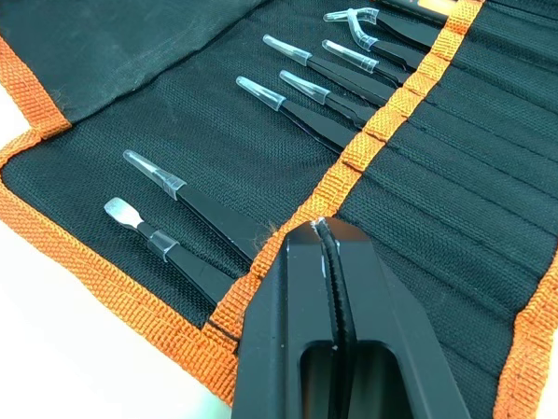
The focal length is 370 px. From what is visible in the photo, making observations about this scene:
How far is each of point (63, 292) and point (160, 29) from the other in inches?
4.32

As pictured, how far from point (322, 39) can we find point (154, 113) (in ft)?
0.26

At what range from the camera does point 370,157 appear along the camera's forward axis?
11.6cm

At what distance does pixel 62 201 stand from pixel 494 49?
6.61 inches

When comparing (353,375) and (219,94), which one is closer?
(353,375)

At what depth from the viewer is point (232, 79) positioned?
0.15 m

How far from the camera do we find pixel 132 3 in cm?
14.9

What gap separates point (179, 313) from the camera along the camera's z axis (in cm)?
9.3

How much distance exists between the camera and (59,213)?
10.7 cm

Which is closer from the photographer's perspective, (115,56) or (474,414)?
(474,414)

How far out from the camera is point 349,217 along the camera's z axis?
109 mm

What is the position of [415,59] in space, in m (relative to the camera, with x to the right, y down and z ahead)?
(0.055, -0.061, 0.145)

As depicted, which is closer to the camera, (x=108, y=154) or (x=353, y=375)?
(x=353, y=375)

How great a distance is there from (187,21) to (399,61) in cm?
9.0

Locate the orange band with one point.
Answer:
[357,153]

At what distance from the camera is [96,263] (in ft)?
0.32

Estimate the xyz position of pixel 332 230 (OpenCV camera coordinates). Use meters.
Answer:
(0.013, 0.005, 0.086)

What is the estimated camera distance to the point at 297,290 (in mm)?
65
